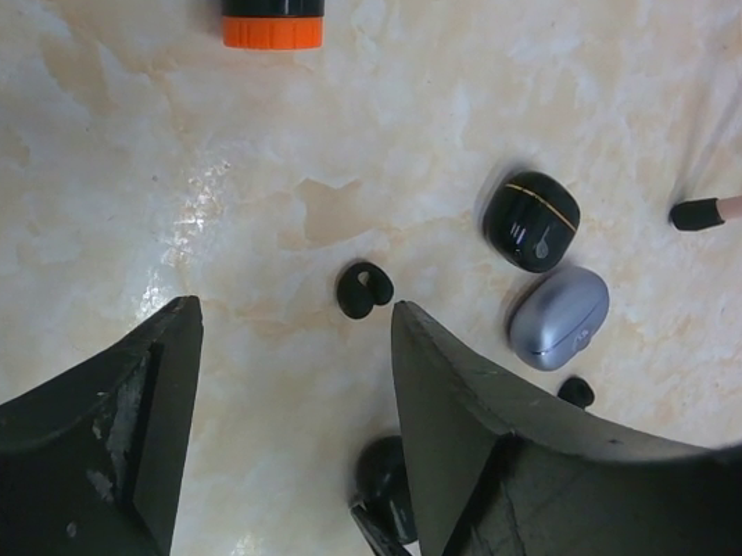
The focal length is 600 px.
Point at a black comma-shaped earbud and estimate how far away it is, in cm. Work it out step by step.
Position in the image: (365, 291)
Edges: (348, 266), (373, 306)
Span in the image = √((373 - 348)² + (306 - 266)²) = 47 px
True span ≈ 2.1 cm
Distance = focal length · true span / span in the image = 600 · 2.1 / 47 = 26.8 cm
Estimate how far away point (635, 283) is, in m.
0.393
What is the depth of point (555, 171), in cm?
31.6
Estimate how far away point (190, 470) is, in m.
0.252
